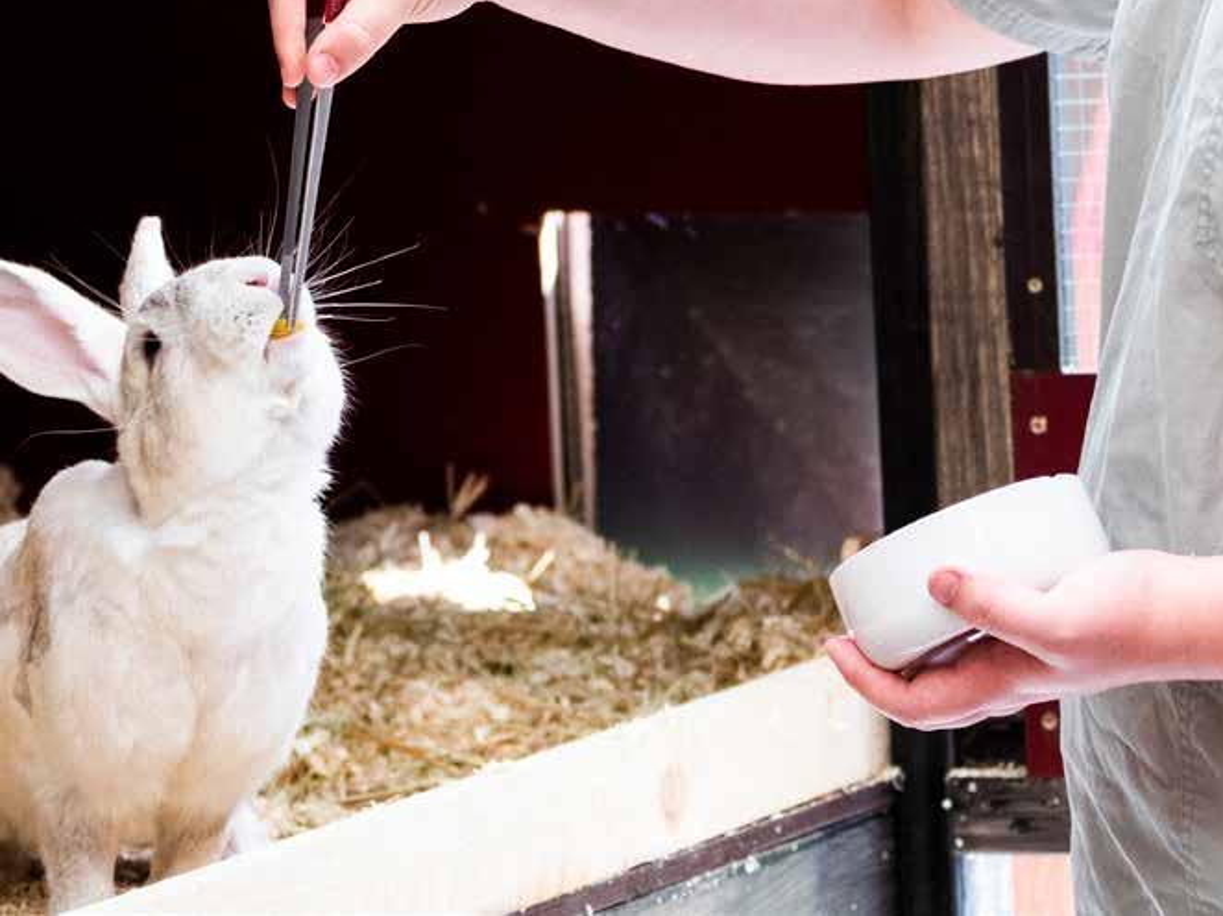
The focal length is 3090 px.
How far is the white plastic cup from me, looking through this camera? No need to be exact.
4 ft
